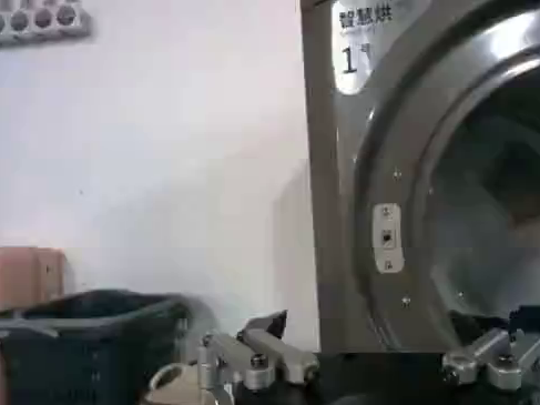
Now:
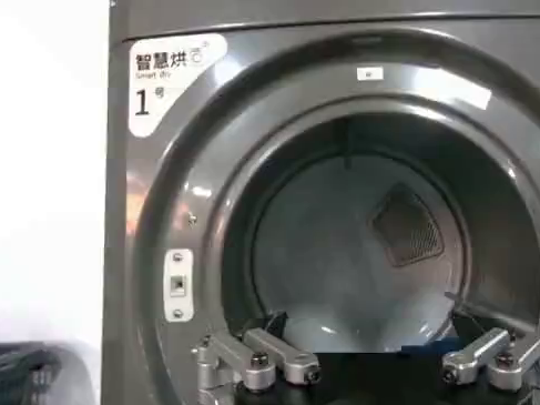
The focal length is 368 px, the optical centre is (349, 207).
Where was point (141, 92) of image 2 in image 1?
[346, 50]
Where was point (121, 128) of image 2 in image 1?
[323, 88]
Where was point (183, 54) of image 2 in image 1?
[387, 9]
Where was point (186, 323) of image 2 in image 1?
[397, 274]
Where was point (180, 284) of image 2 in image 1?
[387, 238]
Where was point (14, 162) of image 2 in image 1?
[140, 132]
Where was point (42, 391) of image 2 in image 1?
[182, 336]
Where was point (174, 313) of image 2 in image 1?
[386, 264]
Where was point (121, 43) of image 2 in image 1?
[320, 1]
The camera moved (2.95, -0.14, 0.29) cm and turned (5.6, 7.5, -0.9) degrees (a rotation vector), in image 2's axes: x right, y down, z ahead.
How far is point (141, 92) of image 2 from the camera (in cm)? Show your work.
In image 1: (346, 50)
Lens distortion: small
With the camera's turn undone = (346, 50) rotated by (-5.6, -7.5, 0.9) degrees = (301, 89)
Parallax in x = 301 - 141 = 160 px
Pixels from centre = 301 - 349 = -48 px
Depth = (focal length * move right - pixels from centre * move ahead) / parallax = (368 * 2.95 - (-48) * 0.29) / 160 = (1085.6 - (-13.92)) / 160 = 1099.52 / 160 = 6.9 cm
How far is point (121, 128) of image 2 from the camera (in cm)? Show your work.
In image 1: (323, 88)
Lens distortion: small
With the camera's turn undone = (323, 88) rotated by (-5.6, -7.5, 0.9) degrees = (277, 124)
Parallax in x = 277 - 121 = 156 px
Pixels from centre = 277 - 349 = -72 px
Depth = (focal length * move right - pixels from centre * move ahead) / parallax = (368 * 2.95 - (-72) * 0.29) / 156 = (1085.6 - (-20.88)) / 156 = 1106.48 / 156 = 7.1 cm
